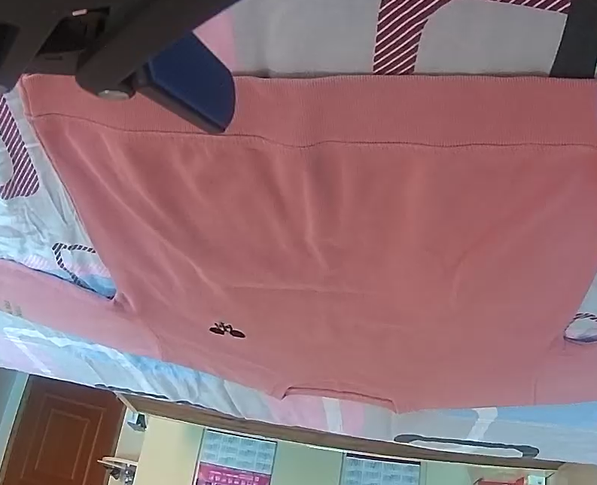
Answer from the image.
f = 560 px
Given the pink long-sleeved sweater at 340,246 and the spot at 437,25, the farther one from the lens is the pink long-sleeved sweater at 340,246.
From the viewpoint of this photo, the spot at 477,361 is 61 centimetres away.
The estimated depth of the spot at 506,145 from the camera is 35 centimetres.
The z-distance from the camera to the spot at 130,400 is 227 centimetres.
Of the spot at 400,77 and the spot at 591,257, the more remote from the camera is the spot at 591,257.
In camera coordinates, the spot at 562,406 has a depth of 68 centimetres.
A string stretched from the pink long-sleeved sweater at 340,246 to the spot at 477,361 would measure 25 centimetres.
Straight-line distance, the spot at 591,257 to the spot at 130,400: 219 centimetres.
